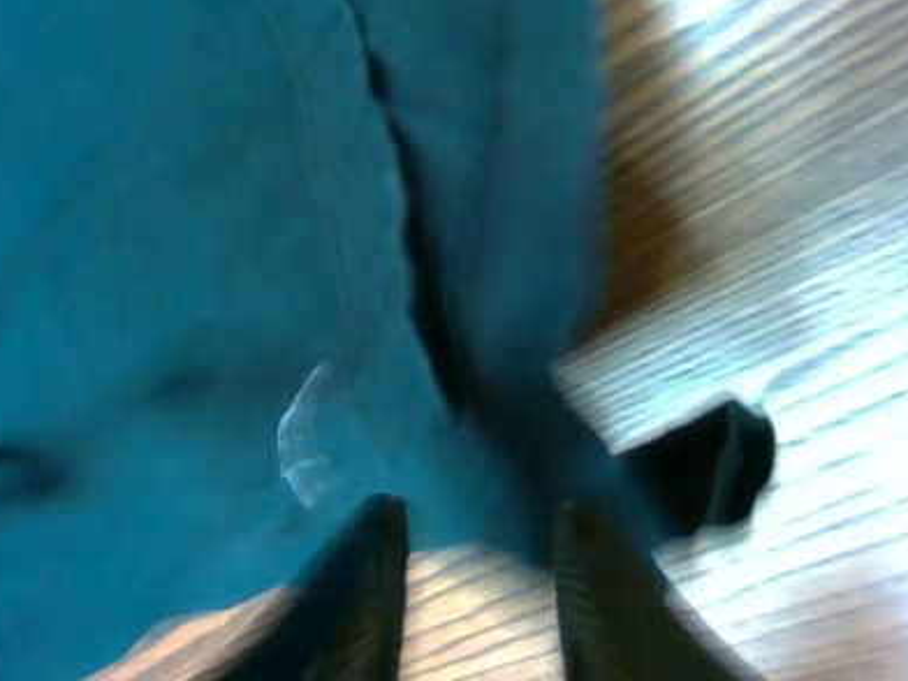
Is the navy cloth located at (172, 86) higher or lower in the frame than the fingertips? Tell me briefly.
The navy cloth located at (172, 86) is higher in the frame.

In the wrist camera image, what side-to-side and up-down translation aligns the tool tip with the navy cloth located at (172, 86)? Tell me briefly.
Just 0.094 m to the left and 0.025 m up.

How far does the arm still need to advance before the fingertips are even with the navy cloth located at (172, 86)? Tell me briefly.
Close to 0.157 m.

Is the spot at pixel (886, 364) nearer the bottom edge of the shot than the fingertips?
No.

